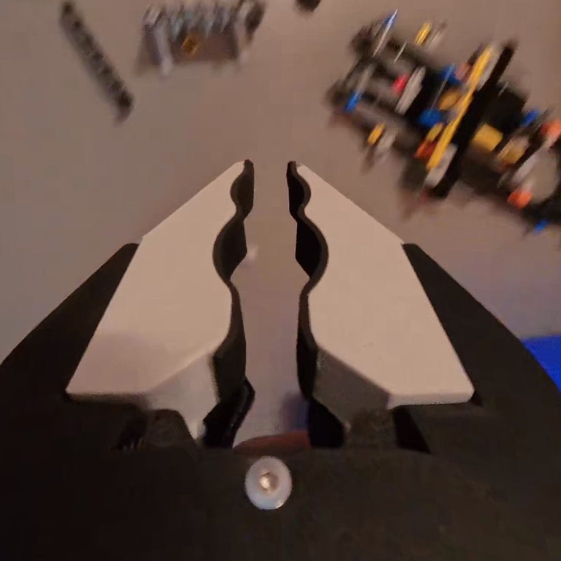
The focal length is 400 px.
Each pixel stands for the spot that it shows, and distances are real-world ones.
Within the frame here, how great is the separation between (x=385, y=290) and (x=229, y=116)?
0.163 meters

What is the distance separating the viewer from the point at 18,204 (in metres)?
0.201

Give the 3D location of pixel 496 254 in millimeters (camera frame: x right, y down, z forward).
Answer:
(148, -21, 281)

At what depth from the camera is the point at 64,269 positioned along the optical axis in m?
0.219

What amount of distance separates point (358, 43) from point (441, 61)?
50 mm

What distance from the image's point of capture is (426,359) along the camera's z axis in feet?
0.240

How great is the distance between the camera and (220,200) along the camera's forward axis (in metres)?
0.107

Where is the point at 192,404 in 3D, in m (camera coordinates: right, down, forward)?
(-0.015, 0.020, 0.074)

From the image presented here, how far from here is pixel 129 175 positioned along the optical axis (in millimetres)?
208

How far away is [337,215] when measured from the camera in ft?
0.338

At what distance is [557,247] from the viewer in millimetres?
290

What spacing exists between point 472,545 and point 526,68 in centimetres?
28.3

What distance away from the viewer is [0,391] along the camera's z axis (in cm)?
6.7

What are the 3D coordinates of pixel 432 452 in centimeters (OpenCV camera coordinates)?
(2.1, 2.3, 6.2)

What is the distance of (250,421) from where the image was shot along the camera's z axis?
0.281 metres
